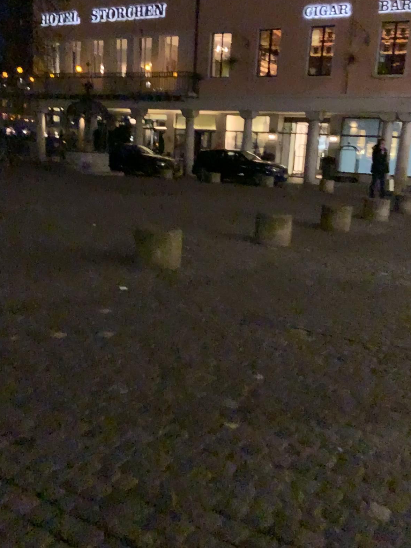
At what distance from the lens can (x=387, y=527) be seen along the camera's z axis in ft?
6.34

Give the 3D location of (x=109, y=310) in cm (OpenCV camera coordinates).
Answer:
(-74, 28, 433)

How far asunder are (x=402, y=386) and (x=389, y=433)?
1.99ft

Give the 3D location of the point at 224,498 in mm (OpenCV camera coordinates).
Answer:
(70, 814, 2047)

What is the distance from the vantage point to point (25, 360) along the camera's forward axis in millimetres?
3273

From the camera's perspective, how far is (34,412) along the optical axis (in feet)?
8.68

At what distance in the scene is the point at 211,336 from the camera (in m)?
3.83

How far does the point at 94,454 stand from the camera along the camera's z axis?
7.55 ft

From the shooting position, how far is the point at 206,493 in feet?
6.80

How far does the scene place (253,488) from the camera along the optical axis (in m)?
2.11

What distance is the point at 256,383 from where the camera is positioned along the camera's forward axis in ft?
10.0

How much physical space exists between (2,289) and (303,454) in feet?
10.6

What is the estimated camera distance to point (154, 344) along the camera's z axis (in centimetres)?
362

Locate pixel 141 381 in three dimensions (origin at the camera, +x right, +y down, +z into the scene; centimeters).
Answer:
(-35, 58, 304)

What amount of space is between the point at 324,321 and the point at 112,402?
203 cm
